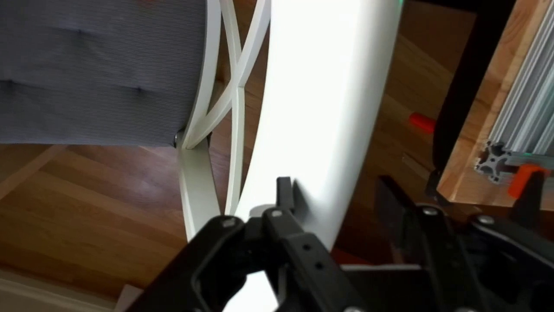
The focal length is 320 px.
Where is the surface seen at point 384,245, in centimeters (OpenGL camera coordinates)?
(45.4, -37.5, -136.9)

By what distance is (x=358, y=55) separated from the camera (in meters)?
0.122

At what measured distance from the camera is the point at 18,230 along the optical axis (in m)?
1.177

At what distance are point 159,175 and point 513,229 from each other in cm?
111.7

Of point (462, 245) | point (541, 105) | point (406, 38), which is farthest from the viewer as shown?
point (406, 38)

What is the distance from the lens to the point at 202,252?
0.100 m

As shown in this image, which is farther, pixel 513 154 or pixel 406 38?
pixel 406 38

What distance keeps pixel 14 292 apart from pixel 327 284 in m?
1.620

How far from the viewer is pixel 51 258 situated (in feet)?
4.031

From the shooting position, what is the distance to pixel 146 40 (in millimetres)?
506

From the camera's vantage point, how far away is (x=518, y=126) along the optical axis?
332 millimetres

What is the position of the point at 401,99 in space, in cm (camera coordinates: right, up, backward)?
(41.7, 19.8, -108.2)

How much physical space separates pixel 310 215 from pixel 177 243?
119.8cm

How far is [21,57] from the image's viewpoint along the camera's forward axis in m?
0.482

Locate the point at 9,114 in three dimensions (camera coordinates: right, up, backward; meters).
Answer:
(-0.427, 0.069, -0.504)

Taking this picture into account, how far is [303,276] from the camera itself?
0.084 metres

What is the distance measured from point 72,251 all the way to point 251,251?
1.385 meters

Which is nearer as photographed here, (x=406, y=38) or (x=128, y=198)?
(x=406, y=38)

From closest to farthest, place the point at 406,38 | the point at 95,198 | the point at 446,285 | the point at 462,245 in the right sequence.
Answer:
the point at 446,285 < the point at 462,245 < the point at 406,38 < the point at 95,198

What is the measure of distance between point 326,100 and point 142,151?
1049 millimetres

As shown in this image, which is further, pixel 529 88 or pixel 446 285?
pixel 529 88

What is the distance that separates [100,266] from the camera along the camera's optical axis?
49.09 inches

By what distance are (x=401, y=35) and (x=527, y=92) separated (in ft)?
2.435
